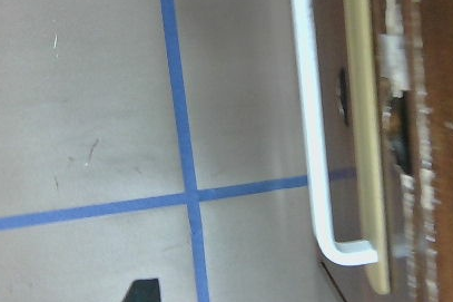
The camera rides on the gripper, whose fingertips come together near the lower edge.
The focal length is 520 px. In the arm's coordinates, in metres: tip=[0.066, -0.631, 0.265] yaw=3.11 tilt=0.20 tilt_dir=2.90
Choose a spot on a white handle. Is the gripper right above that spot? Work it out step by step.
White handle: pixel (346, 253)
Spot straight below the gripper: (227, 125)
Offset right in the image ≈ 0.046 m
Offset up in the image ≈ -0.042 m
Image right, in the arm's axes = (cos(yaw), sin(yaw)) = (cos(3.11), sin(3.11)) = (-1.000, 0.032)
Image up, in the arm's axes = (-sin(yaw), cos(yaw)) = (-0.032, -1.000)
Move = offset right * image right + offset up * image up = 0.046 * (-1.000, 0.032) + (-0.042) * (-0.032, -1.000) = (-0.045, 0.043) m
Target = tip + move = (0.066, -0.631) + (-0.045, 0.043) = (0.021, -0.588) m
Length of the move = sqrt((-0.045)^2 + 0.043^2) = 0.062 m
Lined up (within 0.02 m)? 0.062 >= 0.02, so no
